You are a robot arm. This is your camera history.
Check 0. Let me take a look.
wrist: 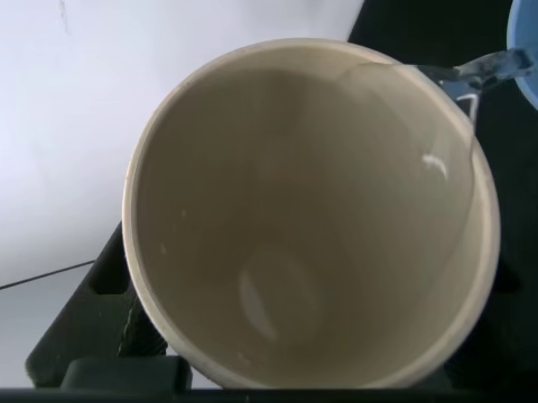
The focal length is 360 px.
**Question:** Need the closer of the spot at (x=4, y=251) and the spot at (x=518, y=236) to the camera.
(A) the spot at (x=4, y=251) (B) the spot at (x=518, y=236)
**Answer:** (B)

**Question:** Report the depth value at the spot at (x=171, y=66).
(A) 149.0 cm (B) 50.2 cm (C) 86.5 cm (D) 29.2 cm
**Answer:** (D)

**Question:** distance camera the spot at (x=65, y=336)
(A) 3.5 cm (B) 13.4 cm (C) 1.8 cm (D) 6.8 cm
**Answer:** (D)

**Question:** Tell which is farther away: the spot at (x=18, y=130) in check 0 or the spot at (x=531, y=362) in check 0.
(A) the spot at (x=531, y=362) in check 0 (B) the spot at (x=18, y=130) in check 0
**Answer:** (B)

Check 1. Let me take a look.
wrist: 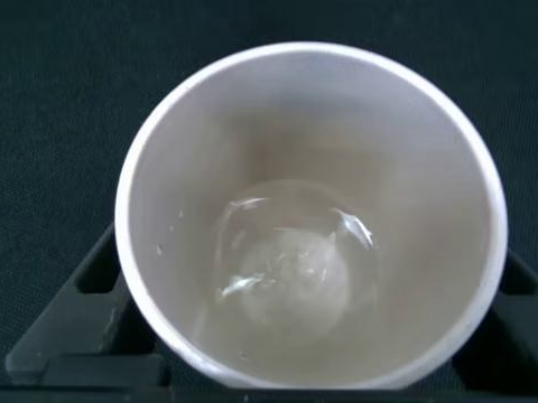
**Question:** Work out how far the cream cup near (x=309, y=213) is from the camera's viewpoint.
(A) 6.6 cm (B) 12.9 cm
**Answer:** (B)

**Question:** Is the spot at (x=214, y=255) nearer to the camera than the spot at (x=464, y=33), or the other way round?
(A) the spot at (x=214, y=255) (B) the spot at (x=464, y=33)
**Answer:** (A)

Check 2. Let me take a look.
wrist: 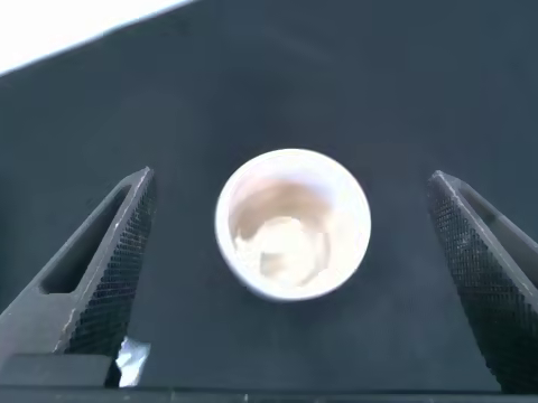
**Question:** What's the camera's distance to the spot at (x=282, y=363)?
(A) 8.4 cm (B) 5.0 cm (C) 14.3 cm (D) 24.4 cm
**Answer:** (D)

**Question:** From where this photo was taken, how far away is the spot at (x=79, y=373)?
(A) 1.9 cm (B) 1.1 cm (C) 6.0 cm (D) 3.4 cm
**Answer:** (C)

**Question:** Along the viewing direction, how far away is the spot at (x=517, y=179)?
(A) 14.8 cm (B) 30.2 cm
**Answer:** (B)

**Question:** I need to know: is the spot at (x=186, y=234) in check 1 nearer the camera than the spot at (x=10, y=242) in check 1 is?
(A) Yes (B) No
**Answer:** (A)

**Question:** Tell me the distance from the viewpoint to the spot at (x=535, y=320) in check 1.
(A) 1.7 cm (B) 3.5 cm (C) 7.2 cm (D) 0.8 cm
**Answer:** (C)

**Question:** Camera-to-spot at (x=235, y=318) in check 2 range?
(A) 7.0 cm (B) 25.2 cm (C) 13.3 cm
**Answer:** (B)

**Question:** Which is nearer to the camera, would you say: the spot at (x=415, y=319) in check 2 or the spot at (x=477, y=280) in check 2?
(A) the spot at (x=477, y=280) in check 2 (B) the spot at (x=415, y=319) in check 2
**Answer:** (A)

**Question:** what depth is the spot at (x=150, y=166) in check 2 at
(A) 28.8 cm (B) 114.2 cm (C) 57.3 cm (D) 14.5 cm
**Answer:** (A)

